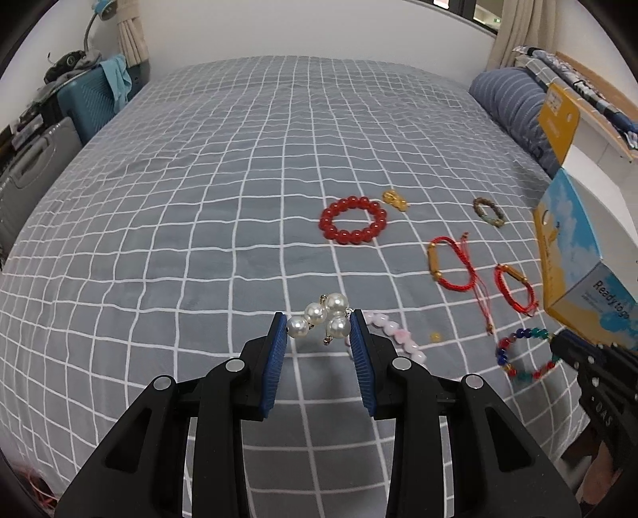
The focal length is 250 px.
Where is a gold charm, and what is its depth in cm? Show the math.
Location: (395, 199)
Endpoints: (383, 192), (408, 207)
Size in the image = √((408 - 383)² + (207 - 192)²) = 29 px
Actual size ≈ 3.6 cm
Depth = focal length · actual size / size in the image = 250 · 3.6 / 29 = 31.0 cm
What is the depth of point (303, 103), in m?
0.524
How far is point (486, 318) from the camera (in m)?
0.199
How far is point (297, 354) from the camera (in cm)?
17.6
